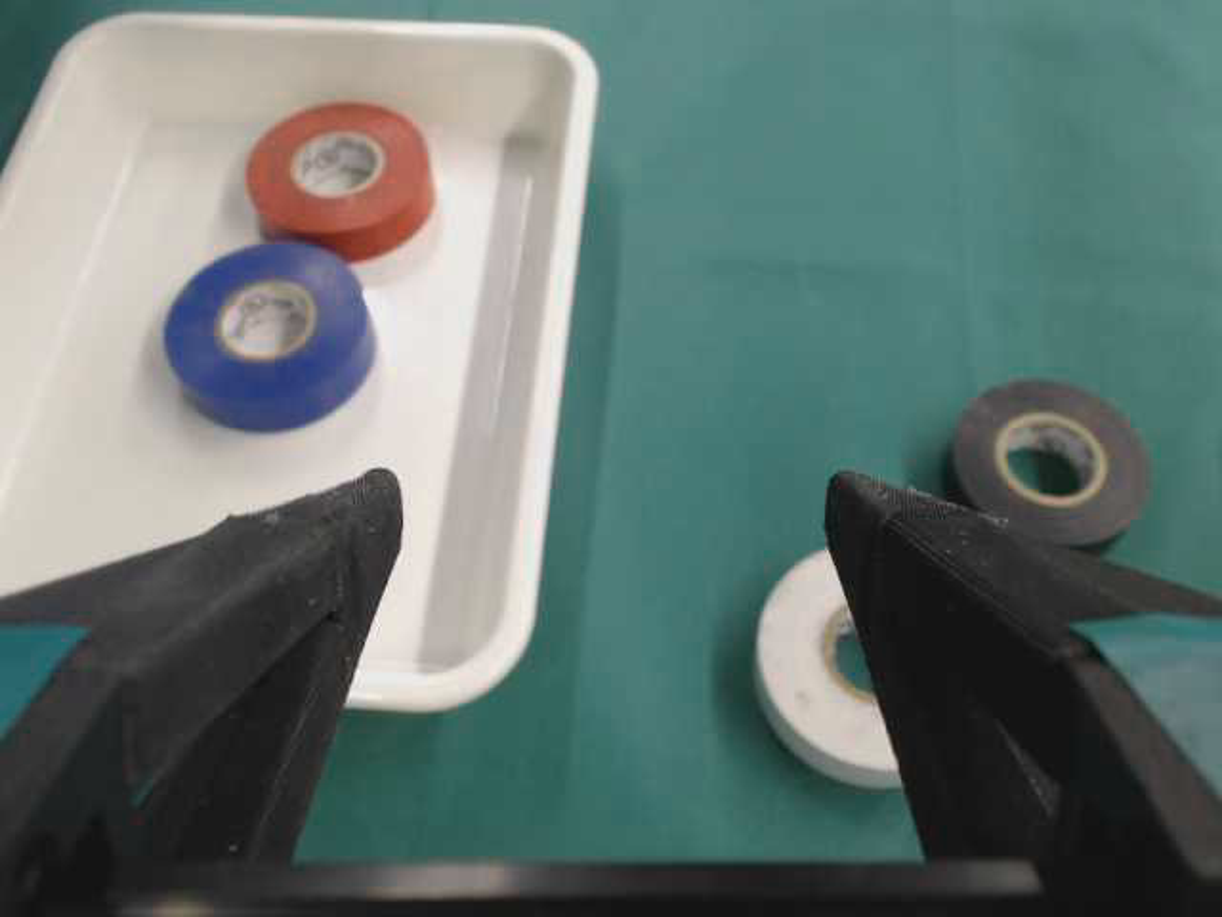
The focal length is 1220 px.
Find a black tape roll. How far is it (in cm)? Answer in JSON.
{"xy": [1037, 415], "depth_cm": 43.2}
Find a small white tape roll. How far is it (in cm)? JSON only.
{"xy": [825, 717], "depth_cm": 37.6}
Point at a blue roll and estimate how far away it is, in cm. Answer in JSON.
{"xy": [270, 329], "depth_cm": 46.8}
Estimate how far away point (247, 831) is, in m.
0.12
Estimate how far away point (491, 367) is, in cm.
46.8
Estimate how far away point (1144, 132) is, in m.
0.53
